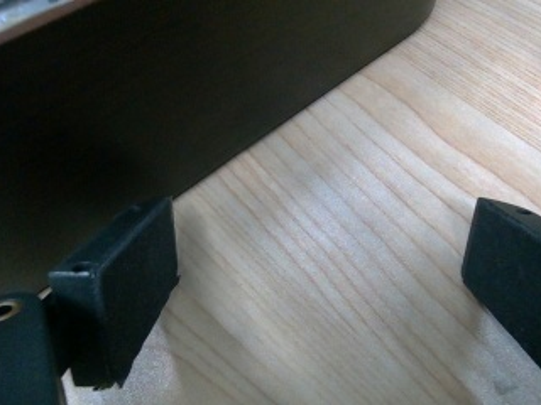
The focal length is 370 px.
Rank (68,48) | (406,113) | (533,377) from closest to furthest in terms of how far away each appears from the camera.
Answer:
1. (68,48)
2. (533,377)
3. (406,113)

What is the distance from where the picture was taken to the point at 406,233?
0.345 feet

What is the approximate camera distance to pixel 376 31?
0.123m

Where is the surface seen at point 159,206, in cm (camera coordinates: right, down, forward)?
(-2.6, 0.1, 8.6)

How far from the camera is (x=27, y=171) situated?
0.071 metres

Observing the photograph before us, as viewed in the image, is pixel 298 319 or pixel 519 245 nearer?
pixel 519 245

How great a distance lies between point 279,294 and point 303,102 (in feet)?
0.210

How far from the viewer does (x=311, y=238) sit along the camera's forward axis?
0.106 m

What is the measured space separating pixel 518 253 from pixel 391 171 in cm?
5.1

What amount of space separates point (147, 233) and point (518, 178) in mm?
109

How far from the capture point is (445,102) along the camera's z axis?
0.127 metres

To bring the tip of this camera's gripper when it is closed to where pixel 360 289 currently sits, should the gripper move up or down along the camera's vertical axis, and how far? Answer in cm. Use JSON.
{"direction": "down", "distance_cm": 1.7}

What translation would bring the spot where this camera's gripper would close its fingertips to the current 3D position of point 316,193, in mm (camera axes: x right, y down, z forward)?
(1, -9, 1)

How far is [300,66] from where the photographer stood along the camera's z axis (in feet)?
0.353

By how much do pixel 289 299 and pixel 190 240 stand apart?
3.3 cm

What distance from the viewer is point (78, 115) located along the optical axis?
71 millimetres

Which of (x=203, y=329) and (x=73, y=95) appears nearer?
(x=73, y=95)

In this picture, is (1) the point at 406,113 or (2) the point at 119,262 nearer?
(2) the point at 119,262

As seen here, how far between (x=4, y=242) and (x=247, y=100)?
0.066 metres

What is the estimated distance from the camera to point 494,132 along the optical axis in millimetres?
120

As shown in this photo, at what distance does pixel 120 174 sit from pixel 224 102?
3.1 cm

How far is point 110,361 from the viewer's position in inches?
2.48

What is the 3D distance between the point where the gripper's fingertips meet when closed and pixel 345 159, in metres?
0.024

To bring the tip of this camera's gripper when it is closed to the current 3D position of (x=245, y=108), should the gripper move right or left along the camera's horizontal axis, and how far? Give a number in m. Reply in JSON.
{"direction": "left", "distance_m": 0.020}

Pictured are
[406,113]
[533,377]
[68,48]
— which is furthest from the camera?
[406,113]

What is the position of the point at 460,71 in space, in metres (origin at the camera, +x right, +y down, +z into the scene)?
(0.071, -0.049, 0.134)

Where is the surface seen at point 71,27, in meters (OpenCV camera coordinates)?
(-0.032, -0.028, 0.060)
